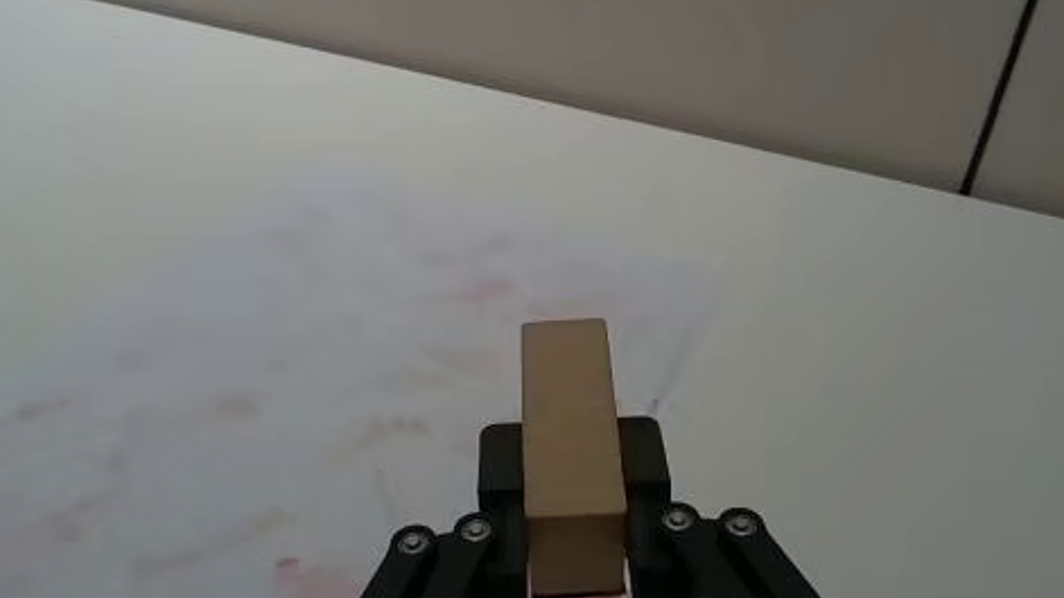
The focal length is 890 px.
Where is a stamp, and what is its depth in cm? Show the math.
Pixel: (572, 434)
Endpoints: (563, 322), (581, 594)
Span in pixels = √((581 − 563)² + (594 − 322)²) = 273 px
Physical span ≈ 5.2 cm
Depth = focal length × physical span / span in pixels = 890 × 5.2 / 273 = 17.0 cm
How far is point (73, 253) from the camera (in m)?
0.36
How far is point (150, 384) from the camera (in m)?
0.31
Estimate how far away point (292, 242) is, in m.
0.37
